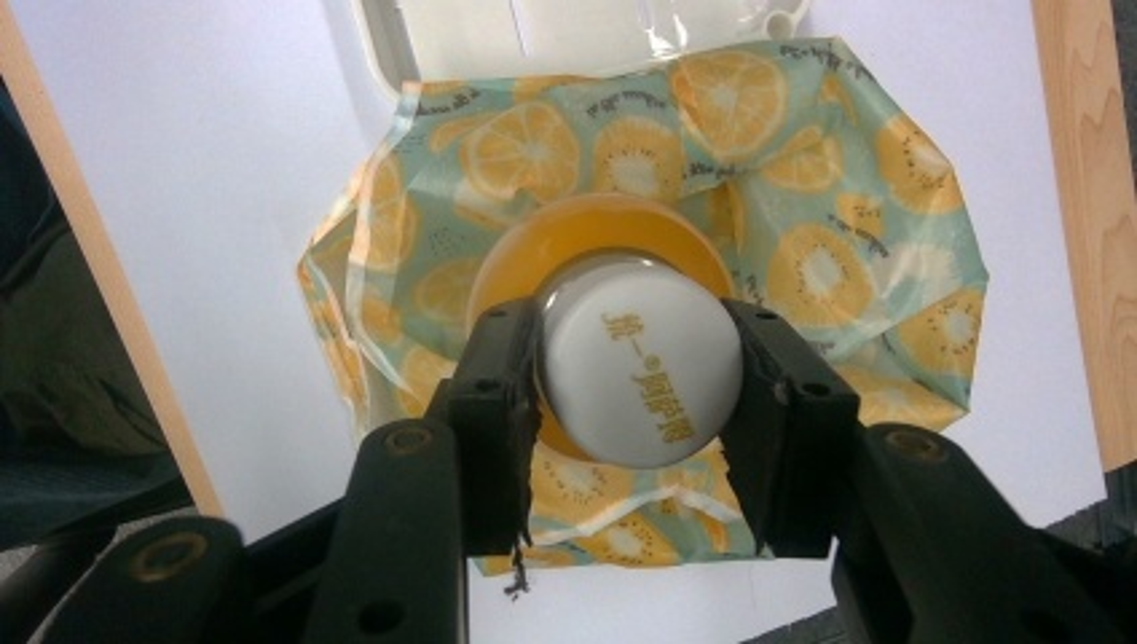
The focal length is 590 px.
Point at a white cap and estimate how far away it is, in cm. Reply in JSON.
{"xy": [639, 363], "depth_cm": 9.0}
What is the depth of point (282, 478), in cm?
30.0
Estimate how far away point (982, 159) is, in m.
0.331
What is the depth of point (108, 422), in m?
0.379
